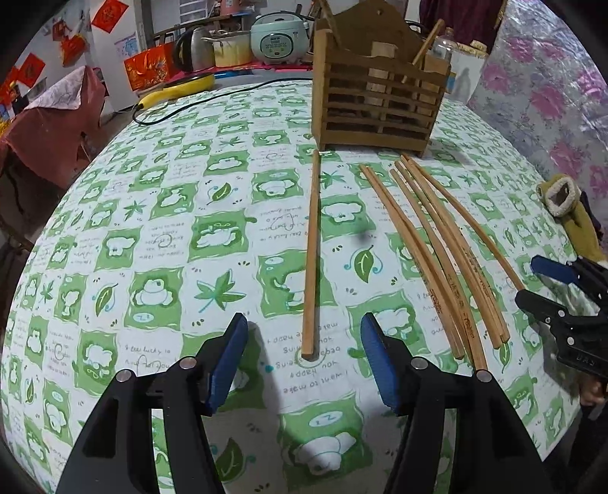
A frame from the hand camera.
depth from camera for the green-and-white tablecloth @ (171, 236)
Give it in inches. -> 6.1 in
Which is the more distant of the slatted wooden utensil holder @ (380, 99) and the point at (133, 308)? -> the slatted wooden utensil holder @ (380, 99)
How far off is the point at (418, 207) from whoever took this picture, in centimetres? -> 18.6 cm
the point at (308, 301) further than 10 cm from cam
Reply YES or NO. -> YES
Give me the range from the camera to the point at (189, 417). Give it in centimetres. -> 4.9 cm
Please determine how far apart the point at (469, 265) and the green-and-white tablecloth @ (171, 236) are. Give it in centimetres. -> 23.2 cm
